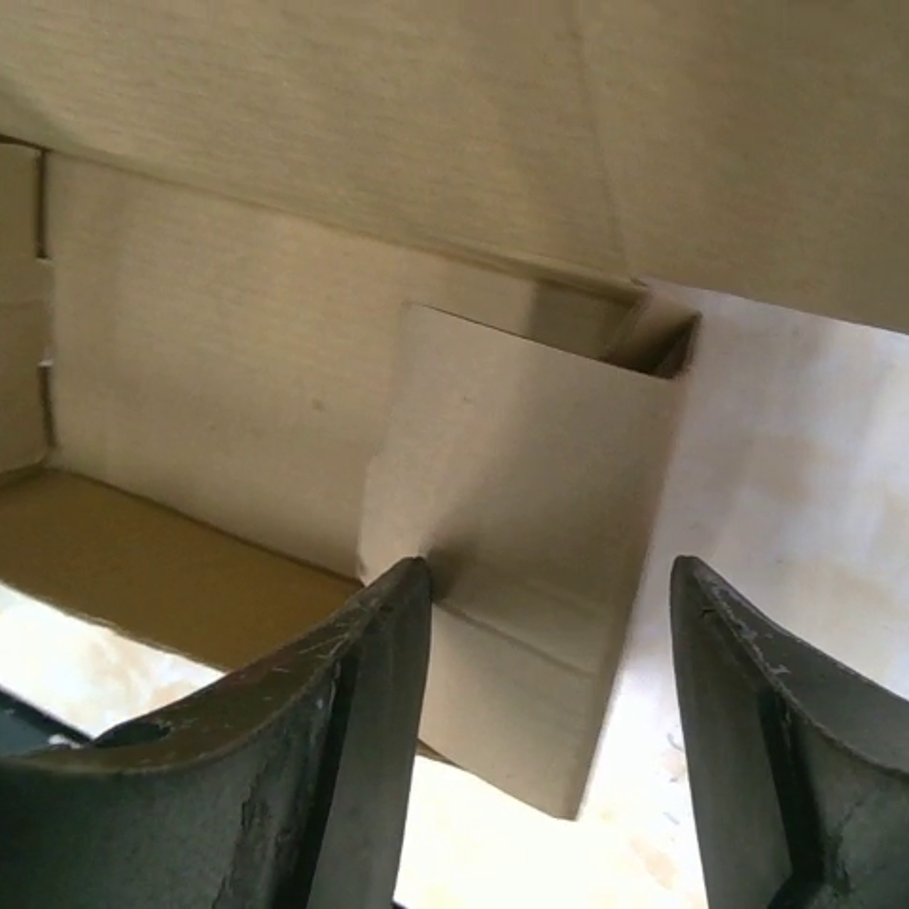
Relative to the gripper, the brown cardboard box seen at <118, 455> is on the left.
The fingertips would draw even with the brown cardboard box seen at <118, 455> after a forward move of 6.8 cm.
